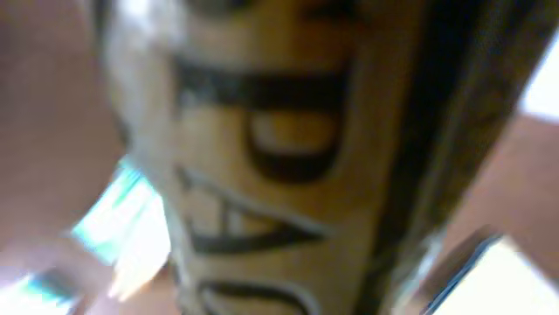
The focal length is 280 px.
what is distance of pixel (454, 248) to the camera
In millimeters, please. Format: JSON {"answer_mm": 379}
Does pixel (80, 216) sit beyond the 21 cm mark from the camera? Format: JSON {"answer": true}
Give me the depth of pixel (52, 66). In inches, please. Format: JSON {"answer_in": 19.4}
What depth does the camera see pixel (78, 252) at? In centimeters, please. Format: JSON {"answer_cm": 40.0}
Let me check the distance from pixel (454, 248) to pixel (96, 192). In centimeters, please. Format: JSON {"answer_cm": 51.9}
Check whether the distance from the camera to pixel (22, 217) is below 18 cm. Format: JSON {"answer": false}
